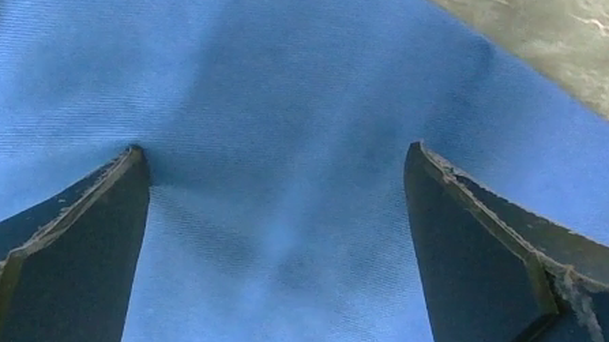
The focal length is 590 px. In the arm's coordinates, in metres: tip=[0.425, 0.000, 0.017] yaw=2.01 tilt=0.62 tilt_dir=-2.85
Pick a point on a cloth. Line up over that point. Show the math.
Cloth: pixel (102, 4)
Spot straight below the gripper: (273, 154)
Error right in the image ≈ -0.041 m
Error up in the image ≈ 0.040 m
Image right, in the arm's axes = (cos(yaw), sin(yaw)) = (cos(2.01), sin(2.01)) = (-0.425, 0.905)
Image up, in the arm's axes = (-sin(yaw), cos(yaw)) = (-0.905, -0.425)
Move = error right × image right + error up × image up = -0.041 × (-0.425, 0.905) + 0.040 × (-0.905, -0.425) = (-0.019, -0.054) m
New position = tip + move = (0.425, 0.000) + (-0.019, -0.054) = (0.406, -0.054) m
Length of the move = √((-0.019)² + (-0.054)²) = 0.057 m
Lined up before moving (within 0.02 m)? 0.057 ≥ 0.02, so no
